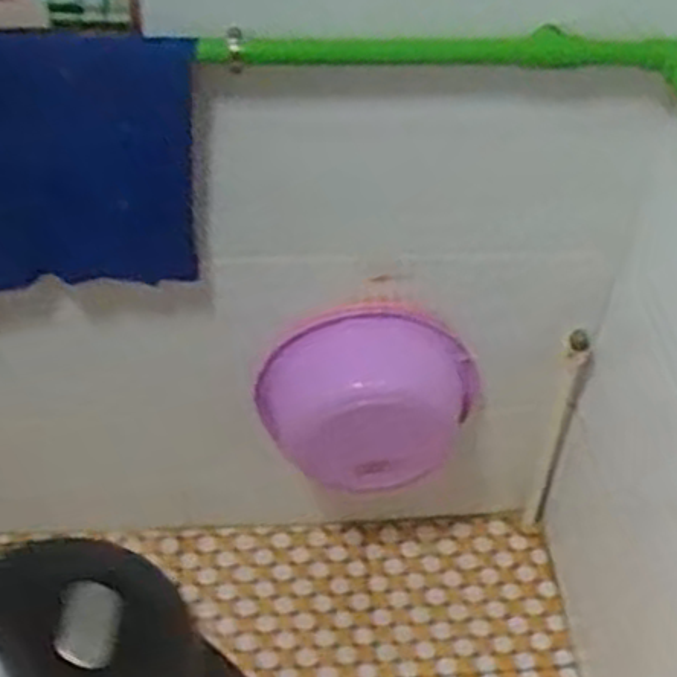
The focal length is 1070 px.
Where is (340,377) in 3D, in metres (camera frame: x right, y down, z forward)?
(0.003, 0.052, 1.423)

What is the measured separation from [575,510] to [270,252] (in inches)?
27.00

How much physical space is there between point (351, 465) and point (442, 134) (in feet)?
1.517

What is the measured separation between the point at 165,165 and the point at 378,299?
13.04 inches

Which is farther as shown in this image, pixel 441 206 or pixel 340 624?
pixel 340 624

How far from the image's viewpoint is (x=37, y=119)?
3.967 ft

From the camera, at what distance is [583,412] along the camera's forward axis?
1632 millimetres

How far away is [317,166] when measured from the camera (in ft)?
4.201

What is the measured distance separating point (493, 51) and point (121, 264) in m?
0.518

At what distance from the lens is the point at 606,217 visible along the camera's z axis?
4.578 feet

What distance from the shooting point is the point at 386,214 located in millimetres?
1342

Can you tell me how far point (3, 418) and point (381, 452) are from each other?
1.709 feet

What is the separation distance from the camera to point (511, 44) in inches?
45.46

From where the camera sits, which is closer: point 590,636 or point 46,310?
point 46,310

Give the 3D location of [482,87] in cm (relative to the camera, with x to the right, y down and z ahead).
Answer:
(16.0, -27.8, 120.4)

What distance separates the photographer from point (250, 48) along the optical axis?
112.3 cm

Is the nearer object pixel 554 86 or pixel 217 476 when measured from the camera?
pixel 554 86

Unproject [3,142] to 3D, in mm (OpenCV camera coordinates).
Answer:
(-378, -221, 1218)

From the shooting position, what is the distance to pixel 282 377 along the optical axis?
142.8 centimetres

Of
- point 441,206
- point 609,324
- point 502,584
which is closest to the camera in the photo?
point 441,206

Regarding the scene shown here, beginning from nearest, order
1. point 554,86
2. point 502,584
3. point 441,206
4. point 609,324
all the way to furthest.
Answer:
1. point 554,86
2. point 441,206
3. point 609,324
4. point 502,584

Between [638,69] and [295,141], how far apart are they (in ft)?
1.267

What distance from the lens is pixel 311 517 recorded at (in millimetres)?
1767
